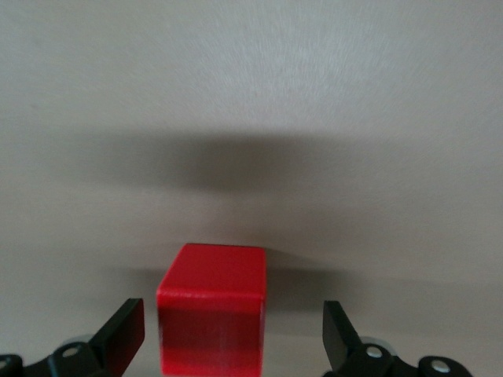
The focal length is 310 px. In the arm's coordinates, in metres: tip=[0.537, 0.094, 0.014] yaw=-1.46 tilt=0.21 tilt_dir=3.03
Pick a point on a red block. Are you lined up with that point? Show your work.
Red block: at (212, 308)
Spot straight below the gripper: (234, 306)
Offset right in the image ≈ -0.006 m
Offset up in the image ≈ 0.021 m
Image right, in the arm's axes = (cos(yaw), sin(yaw)) = (cos(-1.46), sin(-1.46)) = (0.111, -0.994)
Image up, in the arm's axes = (-sin(yaw), cos(yaw)) = (0.994, 0.111)
Move = offset right × image right + offset up × image up = -0.006 × (0.111, -0.994) + 0.021 × (0.994, 0.111) = (0.020, 0.008) m
Target = tip + move = (0.537, 0.094) + (0.020, 0.008) = (0.557, 0.102) m
Length of the move = √(0.020² + 0.008²) = 0.022 m
Lined up (within 0.02 m)? 0.022 ≥ 0.02, so no
